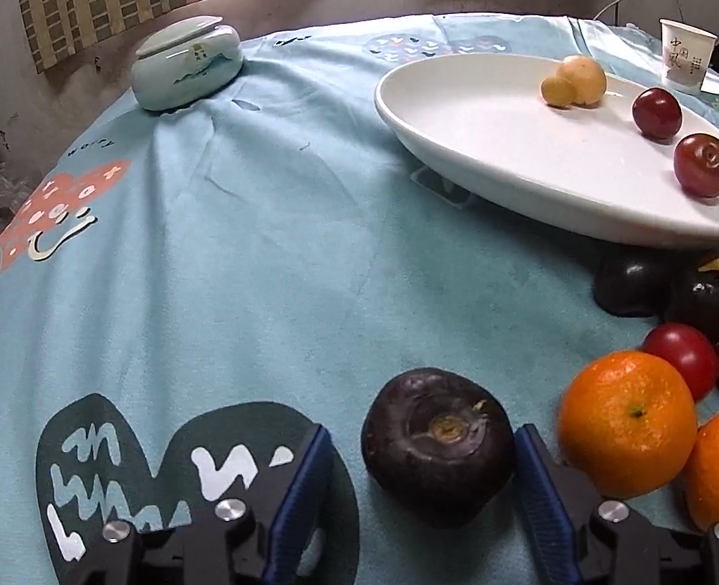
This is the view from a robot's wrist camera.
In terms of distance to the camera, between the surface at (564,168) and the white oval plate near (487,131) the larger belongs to the white oval plate near (487,131).
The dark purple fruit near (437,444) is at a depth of 10.3 cm.
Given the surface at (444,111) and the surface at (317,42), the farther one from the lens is the surface at (317,42).
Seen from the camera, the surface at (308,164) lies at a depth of 24.5 cm.
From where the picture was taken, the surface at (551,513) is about 7.3 cm away.
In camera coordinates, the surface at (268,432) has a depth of 13.2 cm.
